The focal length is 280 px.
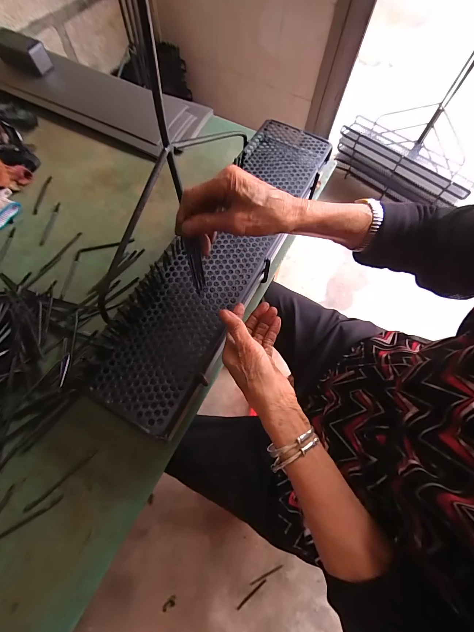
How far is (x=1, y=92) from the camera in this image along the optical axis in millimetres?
693

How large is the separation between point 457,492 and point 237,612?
94.3 centimetres

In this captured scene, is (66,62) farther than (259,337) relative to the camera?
Yes

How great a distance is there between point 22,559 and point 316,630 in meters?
0.881

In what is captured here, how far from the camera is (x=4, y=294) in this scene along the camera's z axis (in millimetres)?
478

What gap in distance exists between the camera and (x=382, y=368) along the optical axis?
1.226ft

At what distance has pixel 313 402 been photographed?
453 millimetres

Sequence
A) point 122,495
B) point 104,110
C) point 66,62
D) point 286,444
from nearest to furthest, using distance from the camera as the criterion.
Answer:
point 286,444
point 122,495
point 66,62
point 104,110

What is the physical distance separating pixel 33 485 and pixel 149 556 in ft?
2.214

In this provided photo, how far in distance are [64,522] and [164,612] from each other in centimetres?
70.3

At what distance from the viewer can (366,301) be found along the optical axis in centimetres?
112.3

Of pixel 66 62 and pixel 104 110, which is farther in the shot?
pixel 104 110

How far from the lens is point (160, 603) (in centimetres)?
79.2

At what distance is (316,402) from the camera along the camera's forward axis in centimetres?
44.9

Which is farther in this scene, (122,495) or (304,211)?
(122,495)

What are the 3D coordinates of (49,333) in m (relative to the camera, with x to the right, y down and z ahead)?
(-0.319, 0.030, 0.471)

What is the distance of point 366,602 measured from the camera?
0.238 meters

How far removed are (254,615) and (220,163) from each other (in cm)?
122.4

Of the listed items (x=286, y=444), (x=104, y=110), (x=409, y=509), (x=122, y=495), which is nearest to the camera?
(x=409, y=509)

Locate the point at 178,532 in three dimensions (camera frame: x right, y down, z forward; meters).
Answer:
(-0.182, 0.671, 0.857)

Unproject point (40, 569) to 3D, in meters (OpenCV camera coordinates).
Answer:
(-0.248, 0.320, 0.349)

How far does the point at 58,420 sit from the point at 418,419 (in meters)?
0.462

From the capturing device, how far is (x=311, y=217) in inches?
12.19
